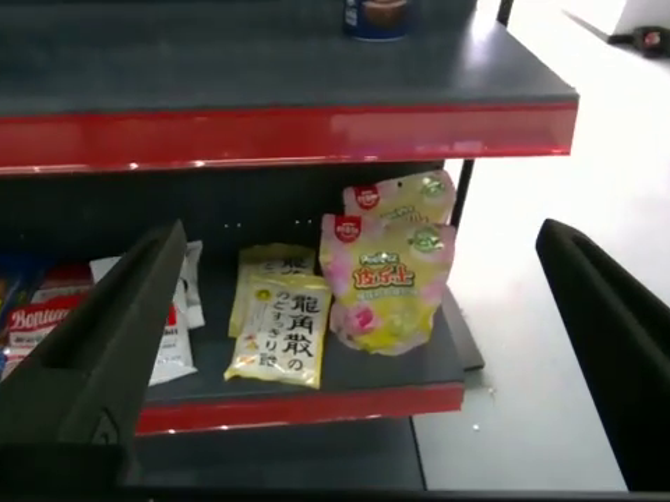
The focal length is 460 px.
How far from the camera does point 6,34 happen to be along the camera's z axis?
46.6 cm

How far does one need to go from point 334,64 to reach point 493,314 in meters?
1.168

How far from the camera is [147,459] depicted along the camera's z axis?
3.171ft

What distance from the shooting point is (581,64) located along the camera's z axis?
2601mm

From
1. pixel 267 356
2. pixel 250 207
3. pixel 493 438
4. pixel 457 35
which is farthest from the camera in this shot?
pixel 493 438

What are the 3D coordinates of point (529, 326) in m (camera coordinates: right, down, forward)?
(0.577, 0.227, 1.374)

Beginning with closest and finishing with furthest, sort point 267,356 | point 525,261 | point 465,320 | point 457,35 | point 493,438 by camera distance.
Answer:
point 457,35 → point 267,356 → point 493,438 → point 465,320 → point 525,261

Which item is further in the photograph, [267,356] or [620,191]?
[620,191]

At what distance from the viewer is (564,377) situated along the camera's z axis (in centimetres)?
127.2

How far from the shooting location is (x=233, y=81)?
365 millimetres

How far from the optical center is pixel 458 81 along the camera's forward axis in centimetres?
37.0

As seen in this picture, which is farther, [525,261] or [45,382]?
[525,261]

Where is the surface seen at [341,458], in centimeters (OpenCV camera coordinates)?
(1.4, 44.8, 99.1)

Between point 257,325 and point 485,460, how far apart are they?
2.437 ft

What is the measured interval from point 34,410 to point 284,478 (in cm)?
99.9

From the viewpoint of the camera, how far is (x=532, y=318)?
1.396 metres

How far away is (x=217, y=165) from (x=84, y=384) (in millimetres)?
280

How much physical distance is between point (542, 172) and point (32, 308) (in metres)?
1.850

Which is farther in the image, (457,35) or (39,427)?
(457,35)

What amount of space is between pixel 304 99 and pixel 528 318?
4.130ft

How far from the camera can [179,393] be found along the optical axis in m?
0.625

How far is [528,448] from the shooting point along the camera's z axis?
1.132m

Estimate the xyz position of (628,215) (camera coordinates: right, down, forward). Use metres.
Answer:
(1.126, -0.136, 1.784)
